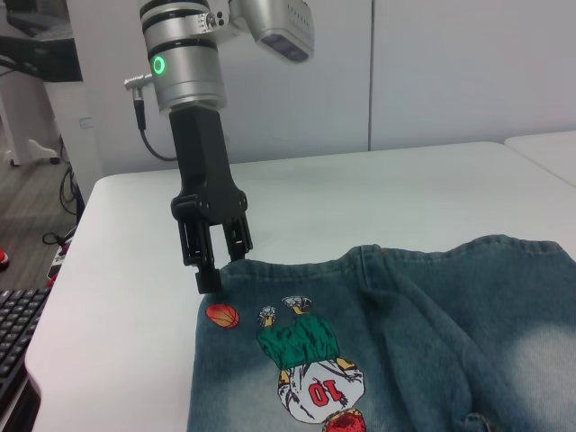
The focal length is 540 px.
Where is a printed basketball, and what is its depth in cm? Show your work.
Position in the image: (223, 316)
Edges: (206, 315), (238, 315)
Apparent size = 238 - 206 = 32 px
Actual size ≈ 2.5 cm
Depth = focal length * actual size / apparent size = 540 * 2.5 / 32 = 42.2 cm
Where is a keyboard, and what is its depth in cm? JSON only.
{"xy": [18, 324], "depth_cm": 69.8}
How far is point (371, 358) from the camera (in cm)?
38.1
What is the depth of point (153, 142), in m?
0.77
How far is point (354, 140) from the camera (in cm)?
79.8
